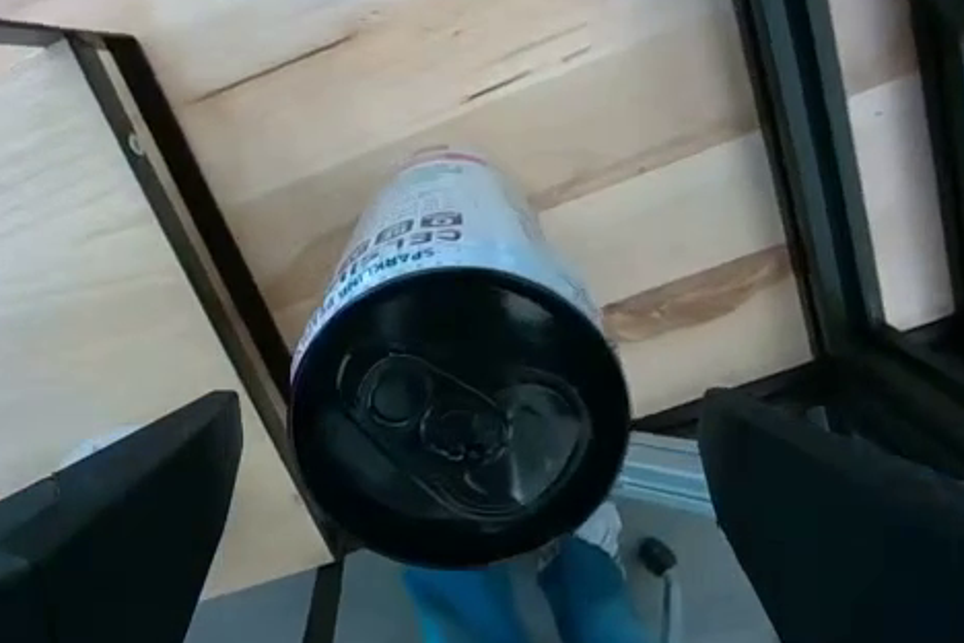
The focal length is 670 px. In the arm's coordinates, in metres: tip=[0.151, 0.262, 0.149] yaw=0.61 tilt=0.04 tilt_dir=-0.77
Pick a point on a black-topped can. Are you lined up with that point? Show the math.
Black-topped can: at (460, 400)
Going straight down, the gripper lands at: (473, 405)
Error right in the picture ≈ -0.002 m
Error up in the picture ≈ 0.000 m
Picture right, in the arm's axes = (cos(yaw), sin(yaw)) = (cos(0.61), sin(0.61)) = (0.820, 0.573)
Picture up, in the arm's axes = (-sin(yaw), cos(yaw)) = (-0.573, 0.820)
Move = error right · picture right + error up · picture up = -0.002 · (0.820, 0.573) + 0.000 · (-0.573, 0.820) = (-0.002, -0.001) m
Goal = tip + move = (0.151, 0.262) + (-0.002, -0.001) = (0.149, 0.261) m
Length of the move = √((-0.002)² + (-0.001)²) = 0.002 m
Lined up (within 0.02 m)? 0.002 < 0.02, so yes
